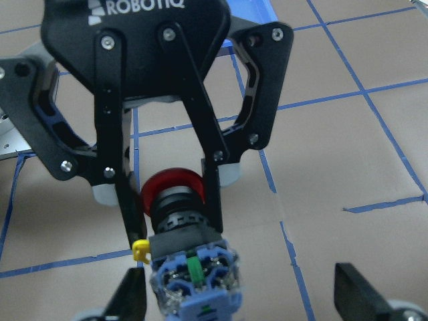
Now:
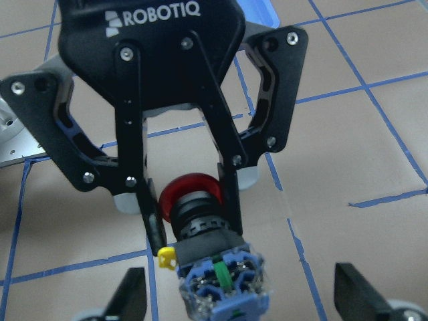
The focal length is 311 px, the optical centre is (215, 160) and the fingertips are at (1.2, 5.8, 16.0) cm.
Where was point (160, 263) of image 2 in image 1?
[135, 255]
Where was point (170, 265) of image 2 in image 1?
[145, 259]
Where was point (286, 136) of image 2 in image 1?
[269, 133]
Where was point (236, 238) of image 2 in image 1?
[213, 234]
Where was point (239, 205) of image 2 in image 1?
[219, 202]
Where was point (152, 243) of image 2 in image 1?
[129, 236]
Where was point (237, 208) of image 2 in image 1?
[218, 205]
